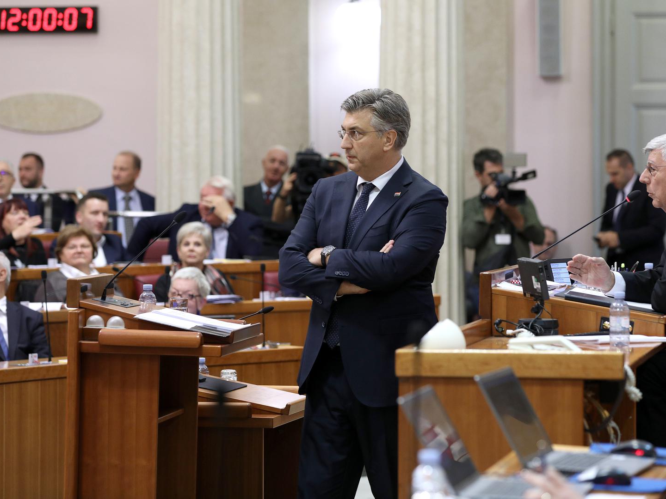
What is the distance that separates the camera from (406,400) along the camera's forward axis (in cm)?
359

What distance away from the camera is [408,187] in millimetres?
5471

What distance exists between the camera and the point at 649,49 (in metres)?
16.3

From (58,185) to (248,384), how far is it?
1261 centimetres

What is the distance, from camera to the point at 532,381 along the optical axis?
4430 mm

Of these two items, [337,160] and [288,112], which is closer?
[337,160]

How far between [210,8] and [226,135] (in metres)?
1.01

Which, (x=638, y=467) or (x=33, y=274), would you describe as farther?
(x=33, y=274)

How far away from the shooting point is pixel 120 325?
8.14 m

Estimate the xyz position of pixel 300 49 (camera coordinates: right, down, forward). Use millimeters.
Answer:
(-328, -2012, 18654)

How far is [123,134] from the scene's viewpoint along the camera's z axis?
19811 millimetres

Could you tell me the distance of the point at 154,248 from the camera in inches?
539

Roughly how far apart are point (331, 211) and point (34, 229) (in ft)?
26.4

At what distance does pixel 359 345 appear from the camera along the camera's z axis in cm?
520

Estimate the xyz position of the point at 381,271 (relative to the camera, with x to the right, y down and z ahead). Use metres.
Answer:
(0.13, 0.06, 5.13)

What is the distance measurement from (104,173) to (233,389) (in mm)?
12832

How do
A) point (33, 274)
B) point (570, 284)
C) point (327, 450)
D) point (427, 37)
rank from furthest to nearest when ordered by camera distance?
point (427, 37) → point (33, 274) → point (570, 284) → point (327, 450)

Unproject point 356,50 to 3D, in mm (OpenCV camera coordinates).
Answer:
(238, -1994, 18534)

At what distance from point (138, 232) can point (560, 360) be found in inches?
329

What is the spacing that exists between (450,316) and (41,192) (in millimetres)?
3499

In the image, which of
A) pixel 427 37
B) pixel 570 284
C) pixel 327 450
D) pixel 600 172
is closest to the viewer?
pixel 327 450

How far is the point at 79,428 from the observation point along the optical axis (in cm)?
567

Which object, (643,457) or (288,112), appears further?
(288,112)
